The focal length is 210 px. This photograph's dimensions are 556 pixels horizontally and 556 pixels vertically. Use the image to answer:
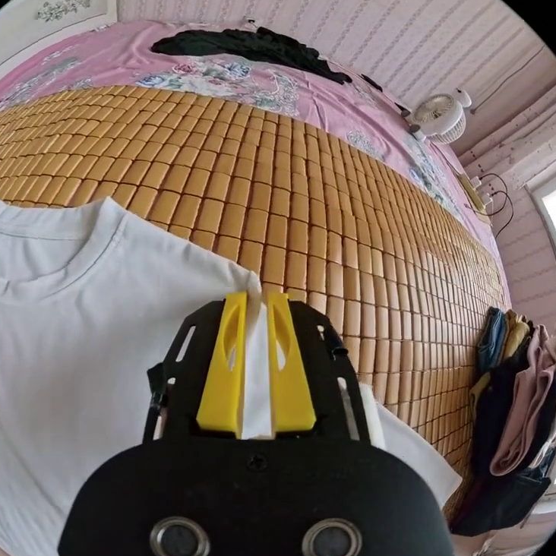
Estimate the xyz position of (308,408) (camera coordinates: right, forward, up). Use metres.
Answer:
(0.011, 0.060, -0.041)

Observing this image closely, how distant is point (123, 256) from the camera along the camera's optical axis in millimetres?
155

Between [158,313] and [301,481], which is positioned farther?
[158,313]

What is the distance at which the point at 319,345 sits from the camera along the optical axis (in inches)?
3.27

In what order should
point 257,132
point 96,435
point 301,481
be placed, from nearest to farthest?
1. point 301,481
2. point 96,435
3. point 257,132

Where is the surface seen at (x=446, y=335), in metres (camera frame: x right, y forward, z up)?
(0.299, 0.304, -0.093)

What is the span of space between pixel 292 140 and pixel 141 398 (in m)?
0.388

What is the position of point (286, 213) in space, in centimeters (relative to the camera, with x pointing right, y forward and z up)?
(1.1, 24.4, 7.6)

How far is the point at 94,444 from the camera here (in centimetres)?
9.7

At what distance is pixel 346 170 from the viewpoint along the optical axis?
33.2 cm

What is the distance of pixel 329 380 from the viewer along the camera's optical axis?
69 mm

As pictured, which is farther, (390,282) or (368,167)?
(368,167)

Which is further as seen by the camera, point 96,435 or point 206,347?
point 96,435

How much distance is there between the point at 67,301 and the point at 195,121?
292 mm

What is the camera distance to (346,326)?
0.226 m

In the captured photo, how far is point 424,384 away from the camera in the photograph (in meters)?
0.250

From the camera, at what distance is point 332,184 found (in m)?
0.297

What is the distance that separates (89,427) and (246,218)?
0.250 meters

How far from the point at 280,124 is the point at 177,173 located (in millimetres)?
214

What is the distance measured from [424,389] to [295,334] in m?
0.297

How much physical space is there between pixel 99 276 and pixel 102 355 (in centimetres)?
6.8

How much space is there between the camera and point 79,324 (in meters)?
0.127

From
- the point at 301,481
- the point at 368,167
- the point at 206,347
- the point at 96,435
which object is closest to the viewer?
the point at 301,481
